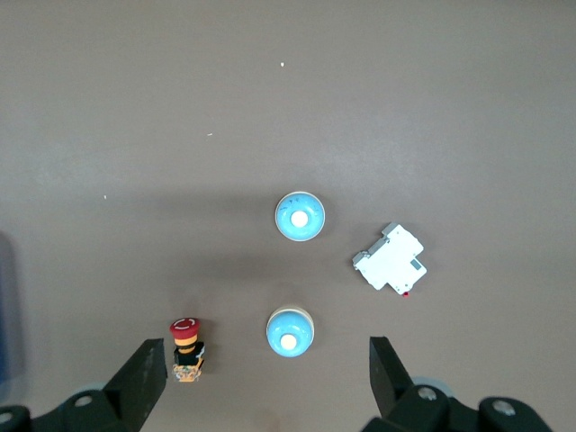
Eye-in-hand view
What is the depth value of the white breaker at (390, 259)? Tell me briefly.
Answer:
From the lens, the white breaker at (390, 259) is about 16.6 inches away.
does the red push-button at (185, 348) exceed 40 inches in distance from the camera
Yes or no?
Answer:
No.
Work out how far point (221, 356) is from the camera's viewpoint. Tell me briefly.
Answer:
The distance between the lens and point (221, 356) is 19.0 inches.
